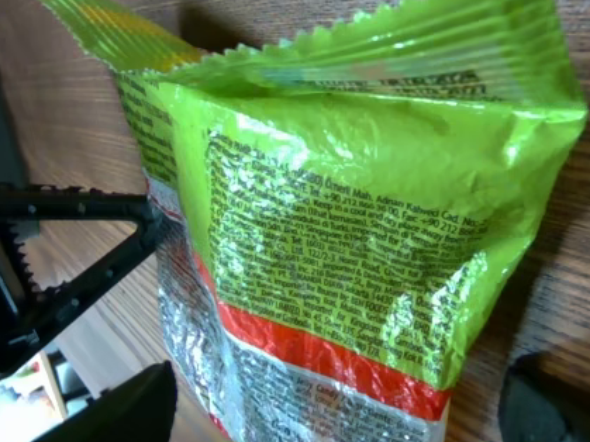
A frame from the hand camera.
deeper object, the point at 72,180 vs the point at 121,368	point at 121,368
the point at 128,234 camera depth (inches)	10
more distant: the point at 161,162 or the point at 501,189	point at 161,162
camera depth of the point at 409,171 (inches)	3
